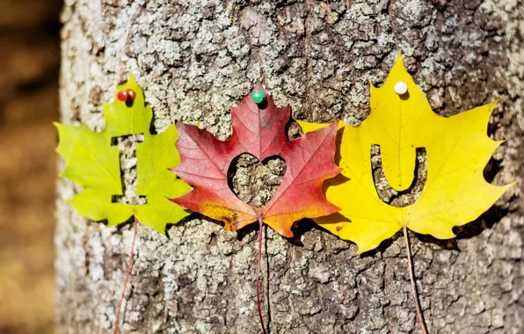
- true distance the red maple leaf near column 262, row 146 to the green maple leaf near column 107, row 170: 0.10 m.
- the heart-shaped cutout near column 256, row 178 to the maple leaf near column 397, row 154 dist: 0.08 m.
- the heart-shaped cutout distance to camera: 0.36 m.
- distance the point at column 173, row 264 to the point at column 257, row 141: 0.09 m.
- the point at column 146, row 143 to the point at column 440, row 35 straight line: 0.19 m.
- the green maple leaf near column 107, row 170 depth from viewpoint: 0.38 m.
- the red maple leaf near column 262, row 146 depth from viewpoint: 0.35 m.
